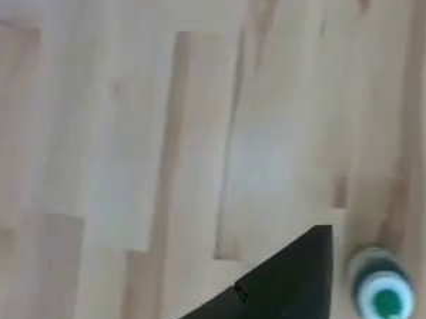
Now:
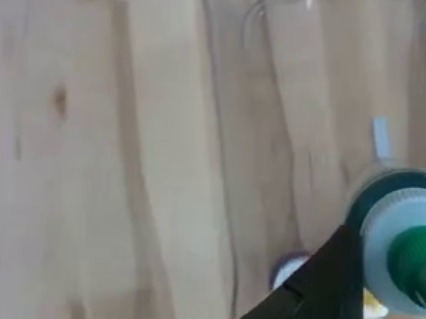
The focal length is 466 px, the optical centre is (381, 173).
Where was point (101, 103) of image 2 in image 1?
[400, 5]
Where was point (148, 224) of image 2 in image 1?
[417, 125]
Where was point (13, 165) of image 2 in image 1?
[315, 43]
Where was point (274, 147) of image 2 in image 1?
out of view
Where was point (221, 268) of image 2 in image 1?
out of view
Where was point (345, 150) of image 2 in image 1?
out of view
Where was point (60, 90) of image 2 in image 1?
out of view
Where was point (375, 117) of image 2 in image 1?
out of view
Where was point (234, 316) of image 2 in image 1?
out of view
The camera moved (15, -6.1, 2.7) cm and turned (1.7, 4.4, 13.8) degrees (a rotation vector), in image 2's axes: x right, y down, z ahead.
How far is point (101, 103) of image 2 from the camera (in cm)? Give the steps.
In image 1: (400, 5)
Lens distortion: small
Without the rotation = (400, 5) rotated by (-1.7, -4.4, -13.8) degrees = (326, 24)
Parallax in x = 326 − 101 = 225 px
Pixels from centre = 326 − 381 = -55 px
Depth = (focal length × move right − pixels from centre × move ahead) / parallax = (466 × 15 − (-55) × 2.7) / 225 = (6990 − (-148.5)) / 225 = 7138.5 / 225 = 31.7 cm
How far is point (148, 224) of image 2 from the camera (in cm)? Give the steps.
In image 1: (417, 125)
Lens distortion: small
Without the rotation = (417, 125) rotated by (-1.7, -4.4, -13.8) degrees = (371, 136)
Parallax in x = 371 − 148 = 223 px
Pixels from centre = 371 − 381 = -10 px
Depth = (focal length × move right − pixels from centre × move ahead) / parallax = (466 × 15 − (-10) × 2.7) / 223 = (6990 − (-27)) / 223 = 7017 / 223 = 31.5 cm
